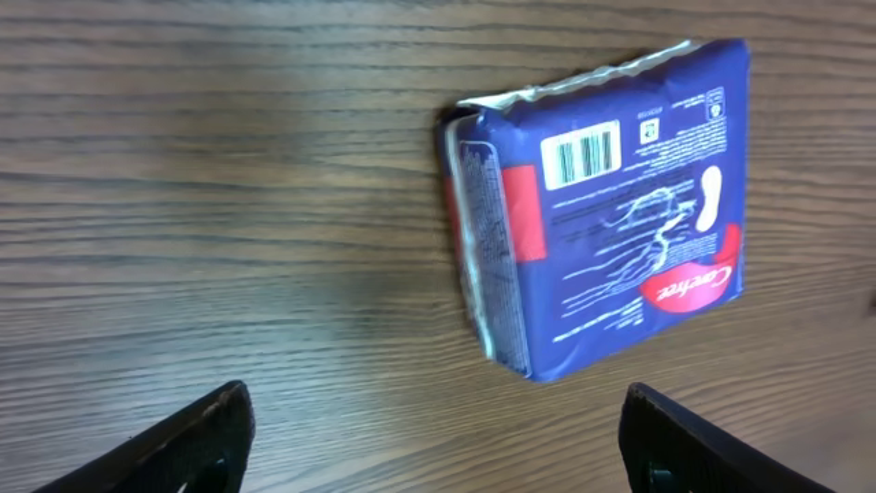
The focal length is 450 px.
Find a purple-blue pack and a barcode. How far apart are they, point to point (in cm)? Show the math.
Purple-blue pack: pixel (604, 206), depth ≈ 17.5 cm
Barcode: pixel (585, 155), depth ≈ 16.6 cm
Difference in the image plane ≈ 2.1 cm
Depth difference = 17.5 - 16.6 = 0.9 cm
Distance = √(difference in the image plane² + depth difference²) = √(2.1² + 0.9²) = 2.3 cm
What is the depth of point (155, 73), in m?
0.16
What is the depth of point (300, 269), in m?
0.20
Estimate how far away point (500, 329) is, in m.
0.20
